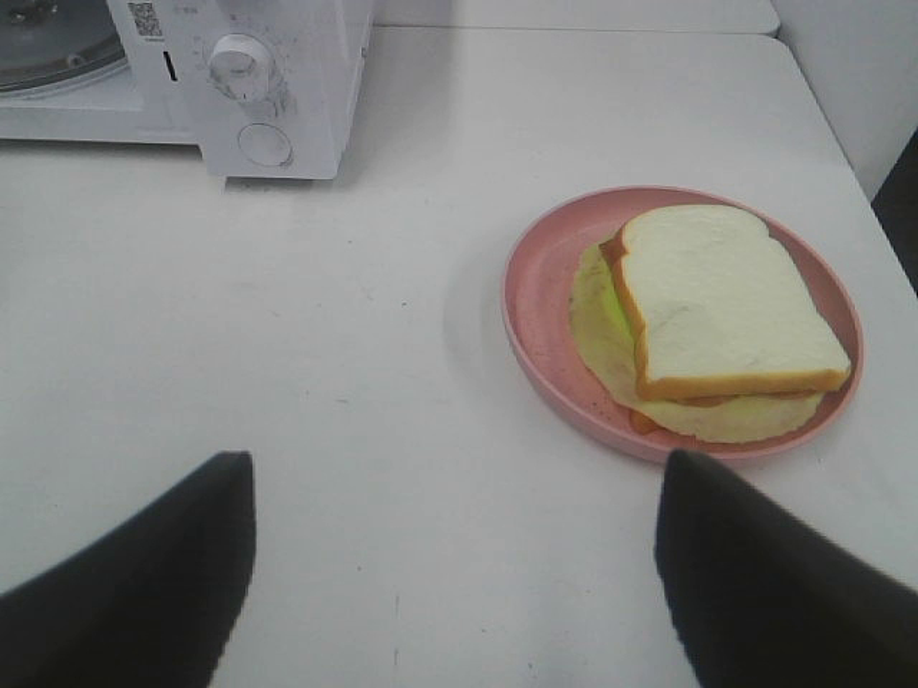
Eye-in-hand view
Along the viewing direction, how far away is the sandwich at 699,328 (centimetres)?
38.7 cm.

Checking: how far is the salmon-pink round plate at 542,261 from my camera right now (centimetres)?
47.2 cm.

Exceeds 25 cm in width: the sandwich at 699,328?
Nope.

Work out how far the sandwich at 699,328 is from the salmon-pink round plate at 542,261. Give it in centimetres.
12.1 cm.

